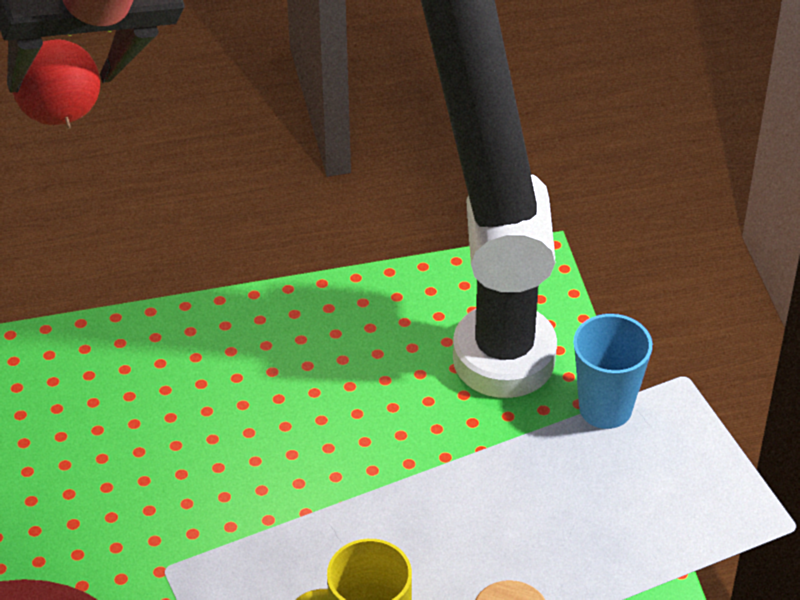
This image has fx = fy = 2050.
Prompt: Of the two, the spot at pixel (605, 309) and the spot at pixel (655, 526), which is closest to the camera?
Response: The spot at pixel (655, 526).

Prompt: Give me the direct distance from the spot at pixel (655, 526) to the cup located at (610, 368). Answer in meters.
Response: About 0.17 m.

Prompt: What is the direct line distance between the spot at pixel (301, 395) and the spot at pixel (40, 229)? Answer in meters.
Response: About 1.43 m.

Prompt: How long would a straight line from the spot at pixel (20, 598) to the spot at pixel (549, 340) be? Answer in meters.
Response: About 0.56 m.

Prompt: How far into the scene is the cup located at (610, 368), counting from the camera? Answer in meters.
Response: About 1.99 m.

Prompt: Give me the depth of the spot at pixel (2, 22). Answer in meters.
Response: About 1.62 m.

Prompt: I'm trying to figure out if the spot at pixel (40, 229) or the spot at pixel (549, 340) is closer to the camera. Which?
Response: The spot at pixel (549, 340).

Prompt: Is the separation between the spot at pixel (301, 395) and the camera under 0.9 m?
Response: No.

